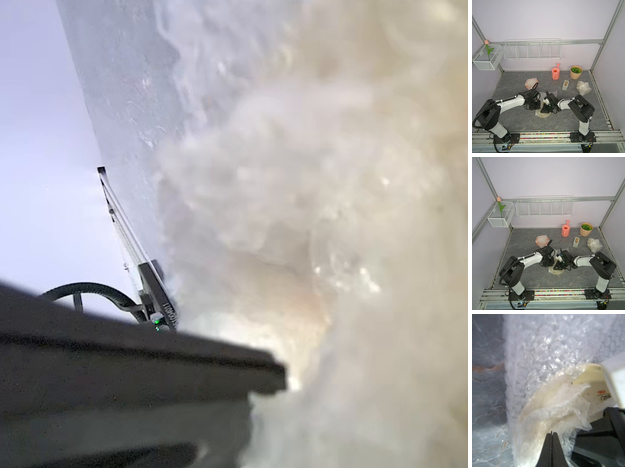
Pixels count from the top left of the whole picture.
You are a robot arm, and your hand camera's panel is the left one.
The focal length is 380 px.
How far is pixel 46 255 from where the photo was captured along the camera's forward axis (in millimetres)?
640

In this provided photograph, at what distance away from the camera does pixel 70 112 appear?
1.780 ft

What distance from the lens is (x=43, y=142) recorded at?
0.551 metres

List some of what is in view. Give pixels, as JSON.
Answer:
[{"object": "wrap", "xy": [353, 207]}]

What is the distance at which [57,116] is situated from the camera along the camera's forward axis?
541 mm

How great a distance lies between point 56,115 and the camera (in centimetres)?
53.9

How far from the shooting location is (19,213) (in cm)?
58.8
